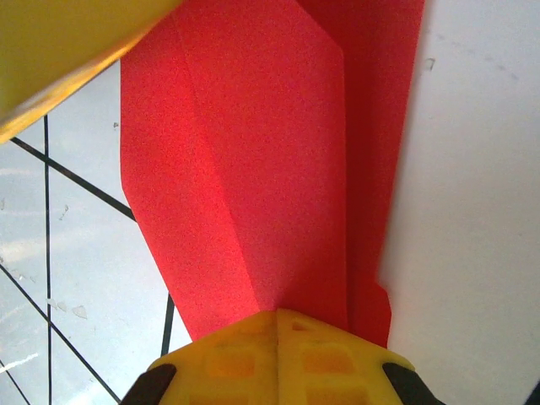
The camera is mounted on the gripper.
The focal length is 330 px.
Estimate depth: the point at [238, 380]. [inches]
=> 2.3 in
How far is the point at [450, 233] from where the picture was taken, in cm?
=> 6.6 cm
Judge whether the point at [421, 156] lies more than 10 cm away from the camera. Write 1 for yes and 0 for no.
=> 0
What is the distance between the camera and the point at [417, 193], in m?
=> 0.068 m
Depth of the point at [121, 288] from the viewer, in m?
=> 0.142 m
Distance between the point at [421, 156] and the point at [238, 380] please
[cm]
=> 5.5 cm
